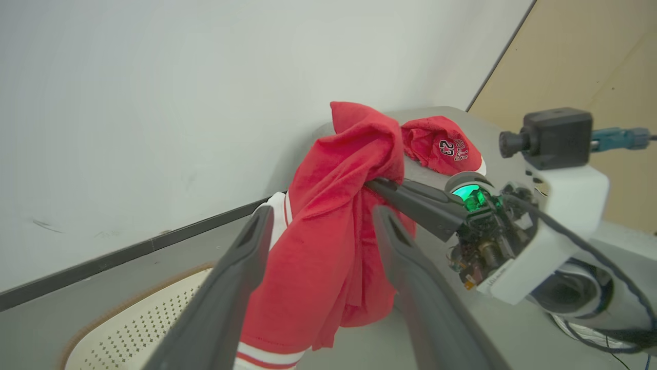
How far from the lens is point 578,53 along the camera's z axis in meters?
1.391

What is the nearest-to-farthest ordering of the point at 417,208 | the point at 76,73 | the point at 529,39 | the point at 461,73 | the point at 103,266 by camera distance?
the point at 417,208, the point at 76,73, the point at 103,266, the point at 461,73, the point at 529,39

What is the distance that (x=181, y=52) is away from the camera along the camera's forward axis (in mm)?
376

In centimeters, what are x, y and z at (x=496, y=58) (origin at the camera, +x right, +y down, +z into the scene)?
(109.4, -78.5, 158.1)

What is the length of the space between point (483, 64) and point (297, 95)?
1.410 m

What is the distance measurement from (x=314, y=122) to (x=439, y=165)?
34.9 centimetres

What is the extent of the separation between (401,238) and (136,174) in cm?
51.8

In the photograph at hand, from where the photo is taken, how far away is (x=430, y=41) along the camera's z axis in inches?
34.69

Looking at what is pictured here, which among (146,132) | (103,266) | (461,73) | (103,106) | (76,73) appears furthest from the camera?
(461,73)

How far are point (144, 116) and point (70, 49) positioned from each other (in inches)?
5.01

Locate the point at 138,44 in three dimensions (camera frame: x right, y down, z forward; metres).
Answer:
(-0.258, -0.185, 0.332)

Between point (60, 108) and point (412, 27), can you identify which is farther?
point (412, 27)

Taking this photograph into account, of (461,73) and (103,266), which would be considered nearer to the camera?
(103,266)

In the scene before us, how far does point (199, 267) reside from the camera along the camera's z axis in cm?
43.5

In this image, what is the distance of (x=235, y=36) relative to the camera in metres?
0.417

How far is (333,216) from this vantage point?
6.89 inches

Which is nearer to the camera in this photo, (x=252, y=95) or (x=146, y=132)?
(x=146, y=132)

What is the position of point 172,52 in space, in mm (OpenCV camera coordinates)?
(-231, -191, 368)

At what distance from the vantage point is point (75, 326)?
426 mm

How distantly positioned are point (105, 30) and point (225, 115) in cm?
22.3

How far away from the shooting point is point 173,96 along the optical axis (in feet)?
1.346

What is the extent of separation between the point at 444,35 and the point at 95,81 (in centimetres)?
103.8

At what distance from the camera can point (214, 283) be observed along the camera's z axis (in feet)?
0.220
